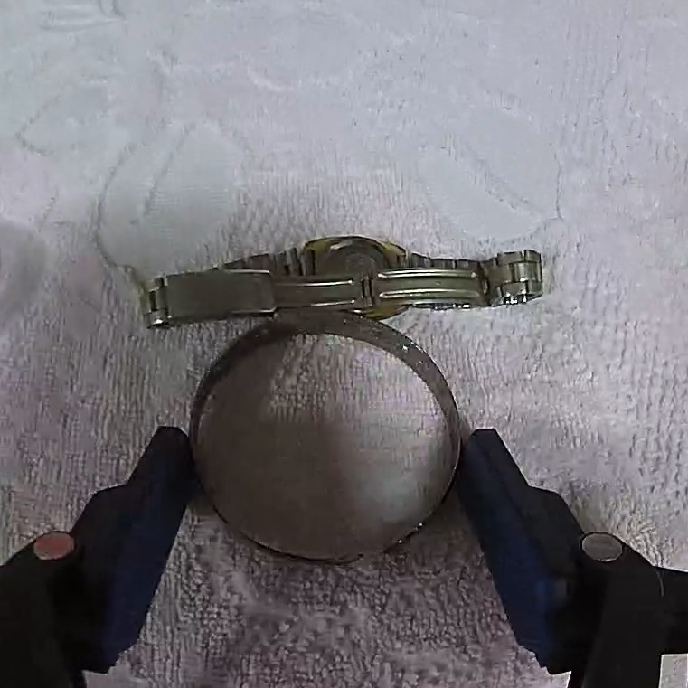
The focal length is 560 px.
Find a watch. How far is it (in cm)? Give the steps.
Position in the image: (344, 280)
Edges: (143, 287), (544, 270)
Span in the image = sqrt((544 - 143)**2 + (287 - 270)**2) = 401 px
Real span ~ 10.3 cm
Depth = focal length * real span / span in the image = 560 * 10.3 / 401 = 14.4 cm
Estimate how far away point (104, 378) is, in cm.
13.2
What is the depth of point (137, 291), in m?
0.144
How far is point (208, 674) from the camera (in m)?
0.095
